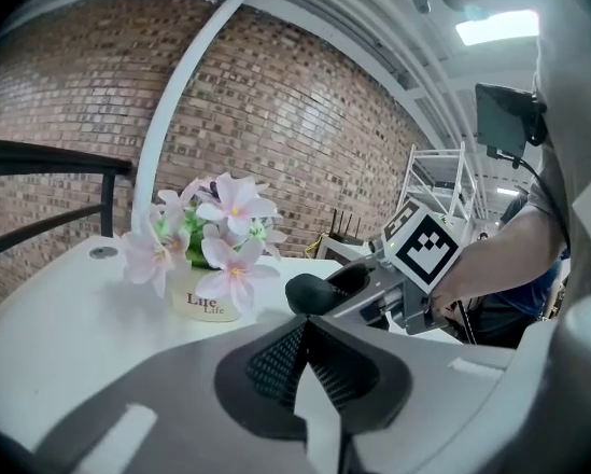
Query: Where along the depth axis is point [367, 295], counting from the camera?
A. 0.154 metres
B. 0.323 metres
Result: A. 0.154 metres
Query: Need depth of point [378, 266] from the camera.
A. 0.181 metres
B. 0.369 metres
C. 0.753 metres
Result: A. 0.181 metres
Query: Could you estimate how far point [289, 236] is from the camera?
A. 1.221 metres
B. 2.514 metres
Result: A. 1.221 metres
